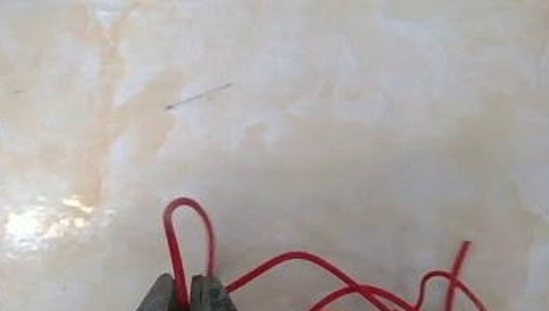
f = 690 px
(1) what depth is pixel x=235, y=97 at
A: 200 mm
B: 21 mm
C: 95 mm
D: 45 mm
Solution: A
(2) Tell me the distance from the viewpoint to pixel x=503, y=72.
A: 212 mm
B: 134 mm
Solution: A
(3) Q: distance between pixel x=30, y=110 and pixel x=395, y=61?
A: 107 mm
B: 56 mm
C: 204 mm
D: 29 mm
Solution: A
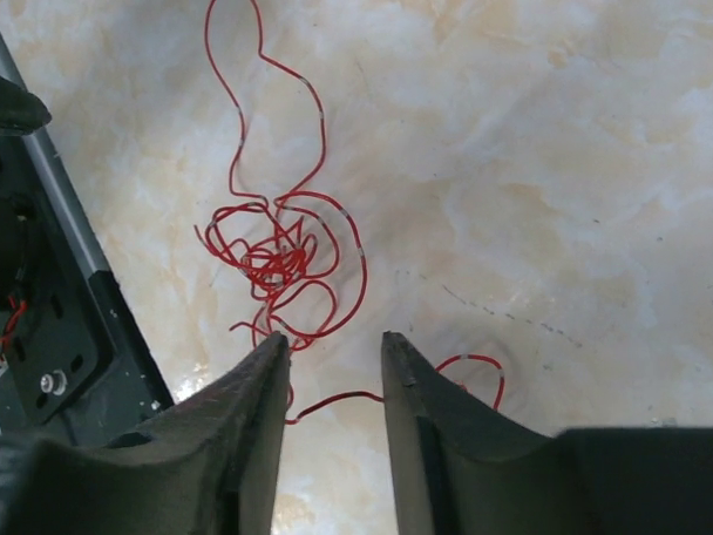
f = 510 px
(4) what depth is pixel x=242, y=472 at
A: 56 mm
B: 81 mm
Solution: B
(5) Tell me the distance from the viewpoint to pixel x=712, y=245.
A: 71 mm
B: 146 mm
Solution: B
(6) Q: distance between pixel x=89, y=300 and pixel x=231, y=491?
A: 228 mm
B: 136 mm
Solution: A
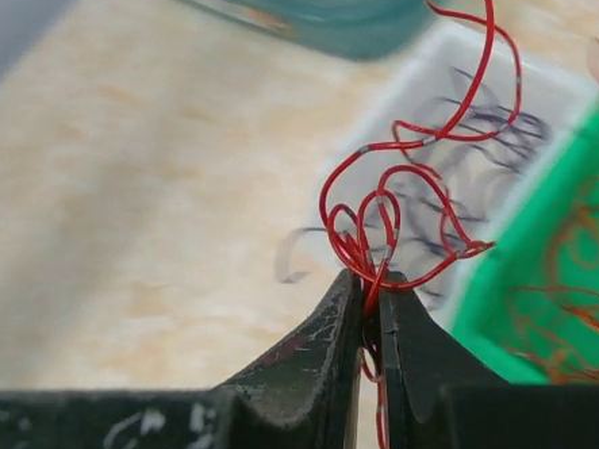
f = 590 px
(7) what depth is pixel x=471, y=442 at
A: 19 mm
B: 64 mm
C: 35 mm
Solution: C
(8) Tell me the distance from the viewpoint to pixel x=4, y=180.
A: 825 mm
B: 579 mm
C: 1177 mm
D: 406 mm
Solution: B
(9) Q: distance between pixel x=318, y=142 and pixel x=471, y=442?
A: 162 mm
B: 446 mm
C: 269 mm
D: 98 mm
Solution: B
